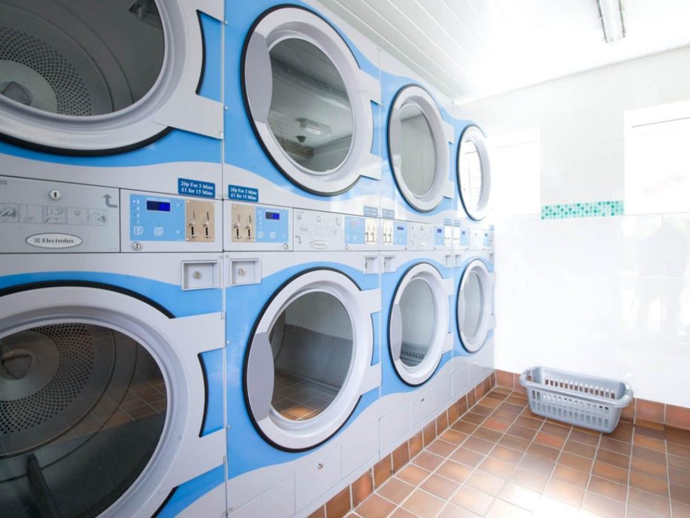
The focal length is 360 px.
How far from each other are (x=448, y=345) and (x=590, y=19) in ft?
6.96

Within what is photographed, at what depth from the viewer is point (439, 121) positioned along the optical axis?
2352 mm

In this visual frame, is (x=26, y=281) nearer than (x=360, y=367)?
Yes

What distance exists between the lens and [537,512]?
1.68 metres

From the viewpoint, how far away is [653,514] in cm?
165

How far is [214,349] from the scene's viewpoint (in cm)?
116

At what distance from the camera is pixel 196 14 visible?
3.60 feet

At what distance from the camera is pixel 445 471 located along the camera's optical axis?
199cm

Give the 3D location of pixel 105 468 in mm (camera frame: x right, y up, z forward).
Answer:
(-636, -556, 978)

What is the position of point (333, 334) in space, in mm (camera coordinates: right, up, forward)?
(-54, -363, 1757)

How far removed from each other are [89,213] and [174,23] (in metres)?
0.61

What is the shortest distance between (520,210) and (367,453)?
236 centimetres

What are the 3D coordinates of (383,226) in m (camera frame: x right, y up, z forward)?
(0.20, 0.17, 1.86)

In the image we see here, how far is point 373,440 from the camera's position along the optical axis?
70.8 inches

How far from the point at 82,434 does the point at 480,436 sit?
2212mm

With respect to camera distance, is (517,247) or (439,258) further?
(517,247)

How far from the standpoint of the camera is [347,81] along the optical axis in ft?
5.44

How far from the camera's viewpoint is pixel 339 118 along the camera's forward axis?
168cm

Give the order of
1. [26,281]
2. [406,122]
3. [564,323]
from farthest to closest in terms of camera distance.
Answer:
1. [564,323]
2. [406,122]
3. [26,281]

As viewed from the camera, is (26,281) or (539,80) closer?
(26,281)

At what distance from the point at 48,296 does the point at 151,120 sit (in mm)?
515

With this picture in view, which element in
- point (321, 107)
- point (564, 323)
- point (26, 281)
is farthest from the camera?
point (564, 323)

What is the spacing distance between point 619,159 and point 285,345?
8.84 ft
